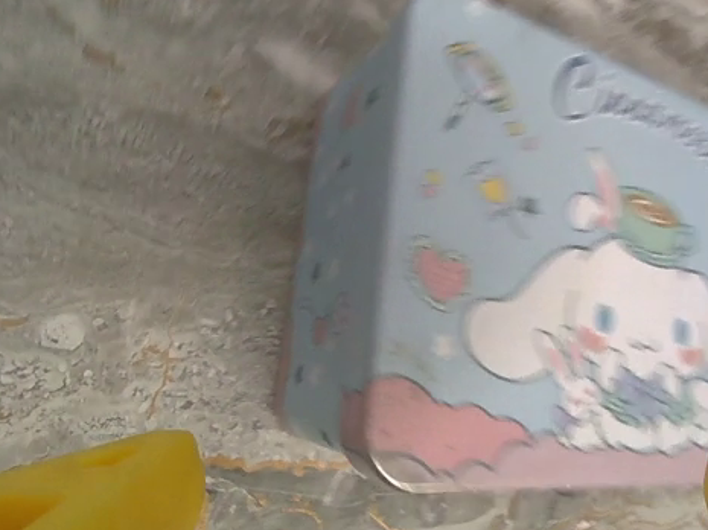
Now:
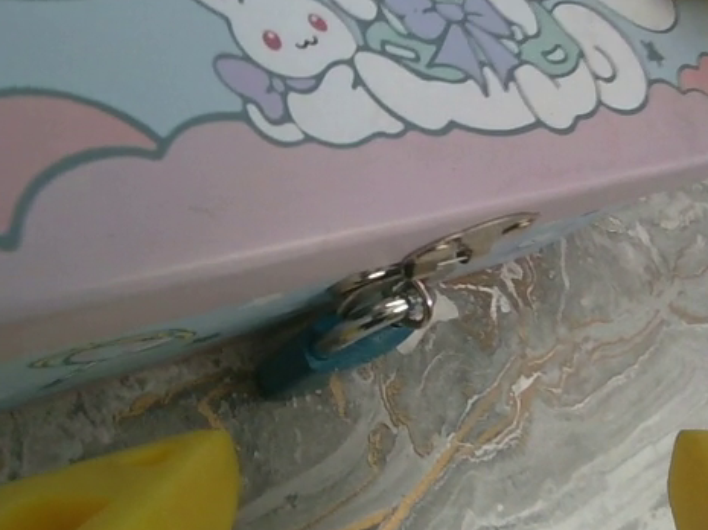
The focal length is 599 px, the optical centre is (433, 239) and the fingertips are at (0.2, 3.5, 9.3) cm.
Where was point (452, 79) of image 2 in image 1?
[630, 423]
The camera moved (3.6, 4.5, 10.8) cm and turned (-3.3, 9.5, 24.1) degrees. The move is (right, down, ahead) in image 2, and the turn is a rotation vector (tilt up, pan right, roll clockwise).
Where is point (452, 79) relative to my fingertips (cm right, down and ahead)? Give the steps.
Same point in image 1: (630, 423)
Lens distortion: small
With the camera's turn undone = (630, 423) rotated by (3.3, -9.5, -24.1) degrees = (573, 309)
Shift in y = 309 - 79 = 230 px
Pixels from centre = 309 - 239 = 70 px
Depth = (focal length × move down - pixels from centre × move ahead) / shift = (599 × 4.5 - 70 × 10.8) / 230 = (2695.5 - 756) / 230 = 1939.5 / 230 = 8.4 cm
Right of the camera = (x - centre x) × depth / focal length = (452 - 433) × 8.4 / 599 = 0.3 cm
Down from the camera = (y - centre y) × depth / focal length = (79 - 239) × 8.4 / 599 = -2.2 cm
Offset = (right, down, depth) - fingertips = (0.3, -2.2, 8.4) - (0.2, 3.5, 9.3) = (0.1, -5.7, -0.9) cm
Would the fingertips close on that exact spot? no
